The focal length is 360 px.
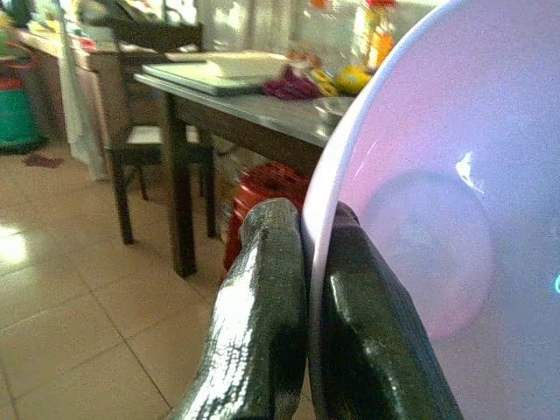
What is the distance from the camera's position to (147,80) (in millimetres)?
965

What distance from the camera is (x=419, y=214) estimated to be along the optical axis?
137 millimetres

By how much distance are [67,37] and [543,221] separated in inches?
77.29

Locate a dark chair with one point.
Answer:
[140, 155]

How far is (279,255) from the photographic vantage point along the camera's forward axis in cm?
6.6

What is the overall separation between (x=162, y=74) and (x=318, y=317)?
1.011m

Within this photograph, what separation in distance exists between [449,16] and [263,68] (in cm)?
93.5

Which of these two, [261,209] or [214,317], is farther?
[261,209]

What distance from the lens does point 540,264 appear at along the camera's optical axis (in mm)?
146

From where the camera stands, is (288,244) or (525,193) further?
(525,193)

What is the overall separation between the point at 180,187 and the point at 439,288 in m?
1.077

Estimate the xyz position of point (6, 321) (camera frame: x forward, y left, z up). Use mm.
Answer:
(1097, 856, -366)

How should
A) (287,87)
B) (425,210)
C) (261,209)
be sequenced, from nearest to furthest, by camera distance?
(261,209) → (425,210) → (287,87)

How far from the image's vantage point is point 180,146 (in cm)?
107.6

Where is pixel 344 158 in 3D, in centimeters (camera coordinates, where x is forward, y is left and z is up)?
(7.0, -1.2, 0.9)

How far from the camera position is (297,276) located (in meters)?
0.063

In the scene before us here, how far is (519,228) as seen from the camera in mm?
147

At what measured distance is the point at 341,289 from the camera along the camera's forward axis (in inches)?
2.41
